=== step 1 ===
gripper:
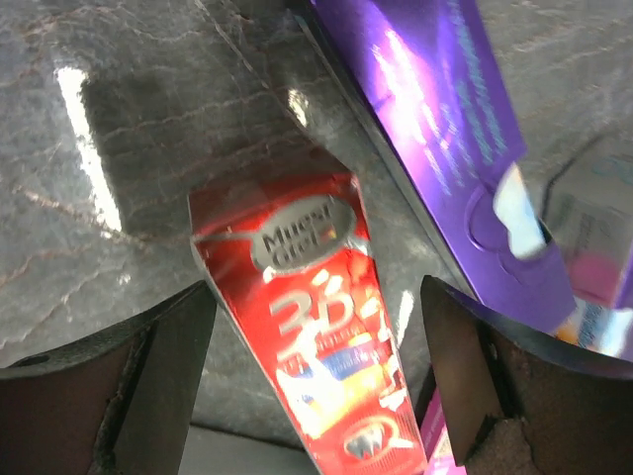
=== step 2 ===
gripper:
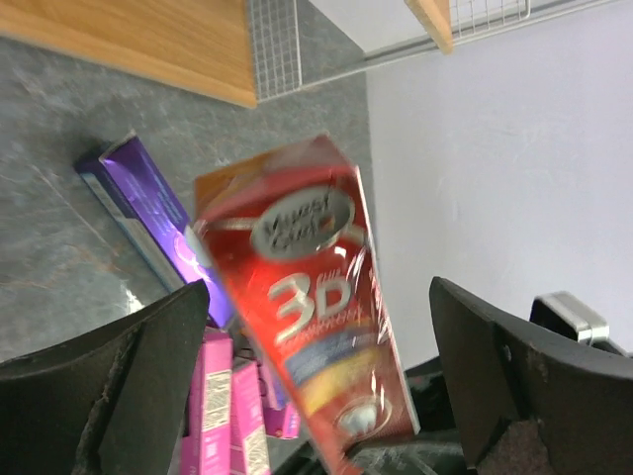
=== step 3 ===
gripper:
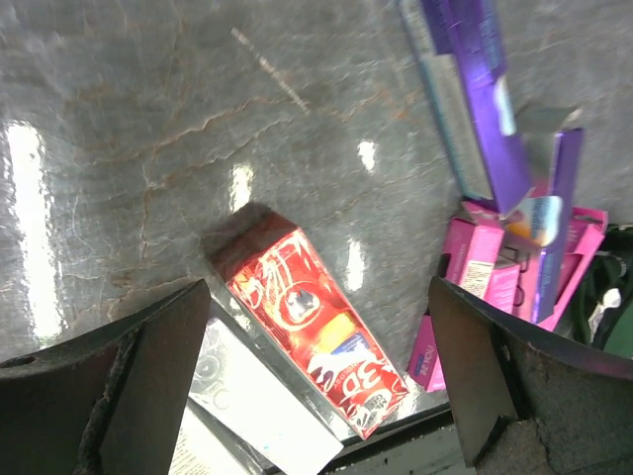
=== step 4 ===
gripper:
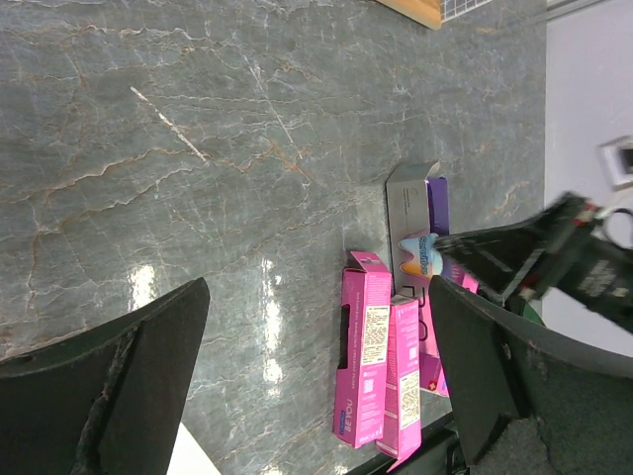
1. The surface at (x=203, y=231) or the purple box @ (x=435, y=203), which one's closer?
The surface at (x=203, y=231) is in front.
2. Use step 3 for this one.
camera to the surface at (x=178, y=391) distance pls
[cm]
About 11.7 centimetres from the camera.
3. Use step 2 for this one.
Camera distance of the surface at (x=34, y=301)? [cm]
About 27.8 centimetres from the camera.
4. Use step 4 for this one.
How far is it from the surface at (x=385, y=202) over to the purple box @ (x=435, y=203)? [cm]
~5.4 centimetres
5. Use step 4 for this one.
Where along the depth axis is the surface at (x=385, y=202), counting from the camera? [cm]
Close to 41.8 centimetres.
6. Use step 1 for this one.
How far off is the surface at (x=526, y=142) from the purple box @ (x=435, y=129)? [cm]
Looks like 10.3 centimetres.
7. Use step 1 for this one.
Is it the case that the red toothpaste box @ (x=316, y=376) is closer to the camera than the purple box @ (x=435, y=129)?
No.
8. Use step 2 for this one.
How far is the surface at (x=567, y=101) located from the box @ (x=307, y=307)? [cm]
About 78.4 centimetres, straight-line.
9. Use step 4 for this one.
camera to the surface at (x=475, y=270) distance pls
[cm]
It's roughly 34.6 centimetres from the lens.
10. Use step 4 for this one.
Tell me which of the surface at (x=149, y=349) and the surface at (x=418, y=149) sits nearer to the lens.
The surface at (x=149, y=349) is closer.
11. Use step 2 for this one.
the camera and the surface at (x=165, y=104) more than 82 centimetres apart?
No.
